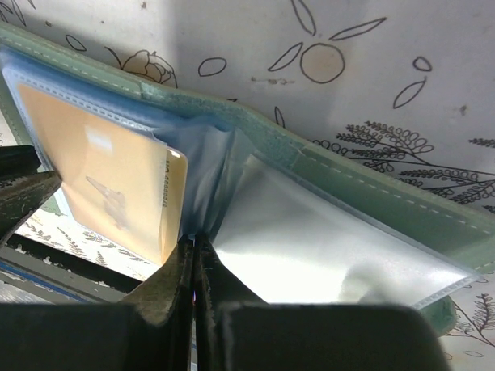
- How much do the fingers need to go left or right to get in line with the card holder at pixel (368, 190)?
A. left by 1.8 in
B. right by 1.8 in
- B
